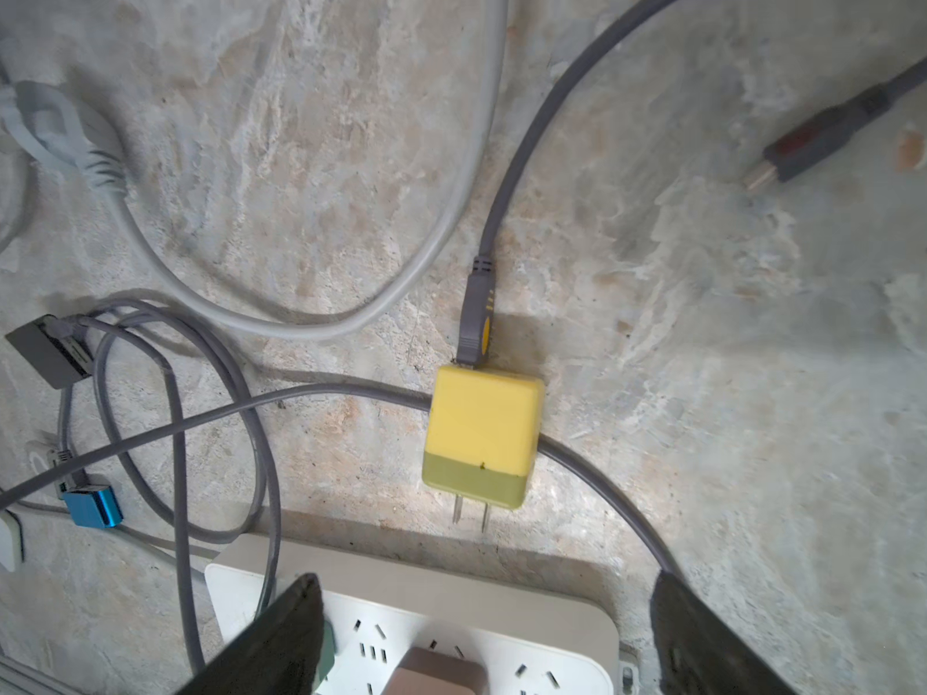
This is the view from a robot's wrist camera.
The yellow charger block: still ahead of the fingertips after they advance 3 cm in the direction they face? Yes or no? yes
Distance the end effector must still advance to draw even with the white power strip near [542, 640]? 3.9 cm
Is the white power strip near [542, 640] on the gripper's right or left side? right
What's the left-right and up-down distance between where the gripper is pointing and the yellow charger block? 0.0 cm to the right, then 0.8 cm up
Based on the hand-eye camera, up or down to aim at the white power strip near [542, 640]? down
